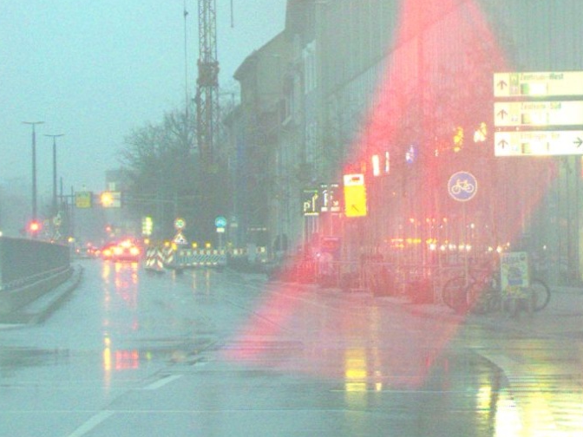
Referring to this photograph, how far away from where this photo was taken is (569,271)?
56758mm

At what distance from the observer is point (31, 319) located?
49.8 metres

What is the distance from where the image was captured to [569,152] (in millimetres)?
56796

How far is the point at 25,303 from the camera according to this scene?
5259 centimetres

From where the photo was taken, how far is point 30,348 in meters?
53.0

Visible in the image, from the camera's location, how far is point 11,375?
52.8 meters

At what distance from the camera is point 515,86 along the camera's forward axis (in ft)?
204
